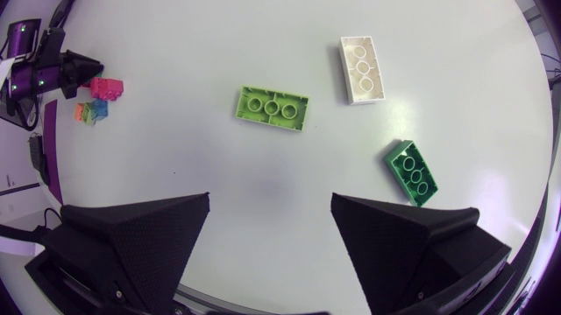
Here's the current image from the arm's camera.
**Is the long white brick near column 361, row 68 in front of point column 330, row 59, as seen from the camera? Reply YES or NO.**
YES

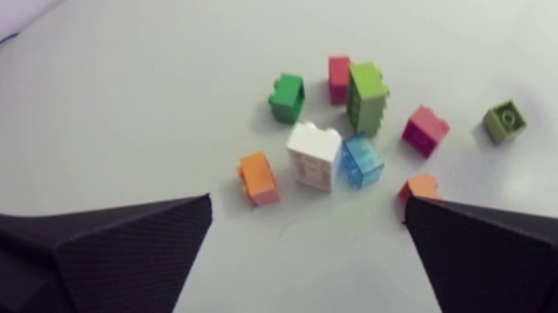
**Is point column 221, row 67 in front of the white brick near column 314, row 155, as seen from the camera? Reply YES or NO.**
NO

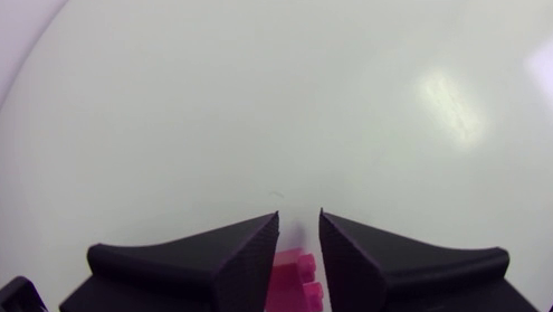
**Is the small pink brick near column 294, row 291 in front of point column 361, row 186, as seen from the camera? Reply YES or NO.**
YES

